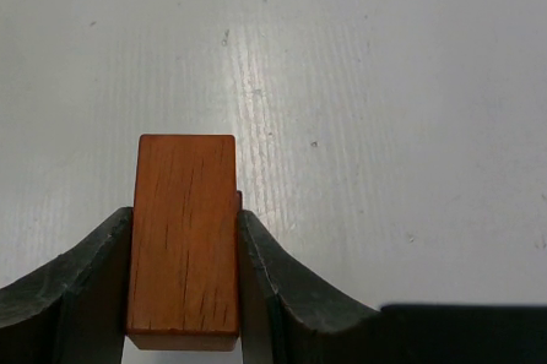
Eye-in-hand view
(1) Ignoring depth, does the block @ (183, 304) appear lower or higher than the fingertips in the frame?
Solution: lower
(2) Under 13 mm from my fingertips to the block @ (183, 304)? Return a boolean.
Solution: false
